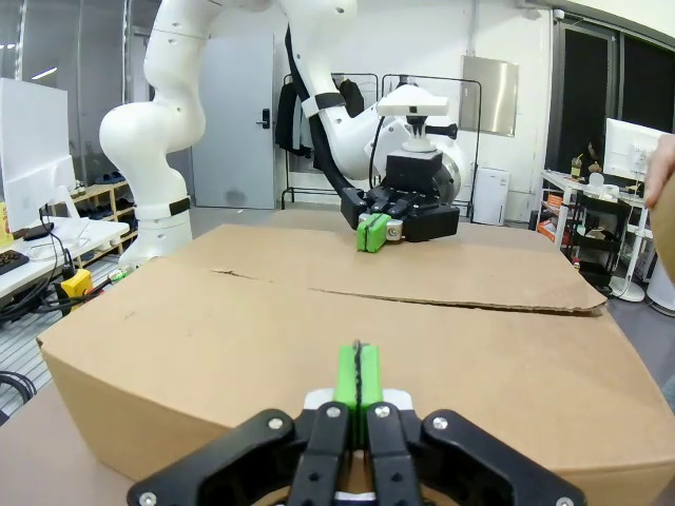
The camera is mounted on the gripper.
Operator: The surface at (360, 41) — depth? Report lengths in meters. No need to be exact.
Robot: 3.51 meters
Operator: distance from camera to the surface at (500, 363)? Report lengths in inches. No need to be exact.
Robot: 7 inches
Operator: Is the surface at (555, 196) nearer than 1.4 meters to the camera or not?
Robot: no
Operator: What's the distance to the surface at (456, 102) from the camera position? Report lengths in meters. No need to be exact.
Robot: 3.61 meters
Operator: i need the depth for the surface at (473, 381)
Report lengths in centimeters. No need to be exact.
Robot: 16 centimeters
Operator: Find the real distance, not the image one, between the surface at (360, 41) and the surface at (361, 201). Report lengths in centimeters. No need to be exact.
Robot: 387 centimeters
